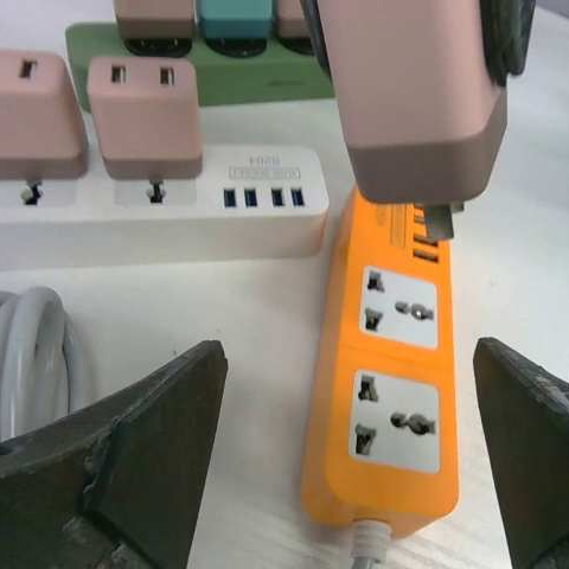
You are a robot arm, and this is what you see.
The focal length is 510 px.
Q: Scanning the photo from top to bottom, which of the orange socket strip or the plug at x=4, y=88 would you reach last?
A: The orange socket strip
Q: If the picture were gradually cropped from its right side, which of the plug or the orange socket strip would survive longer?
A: The plug
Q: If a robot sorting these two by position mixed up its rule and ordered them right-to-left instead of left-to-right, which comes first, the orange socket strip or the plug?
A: The orange socket strip
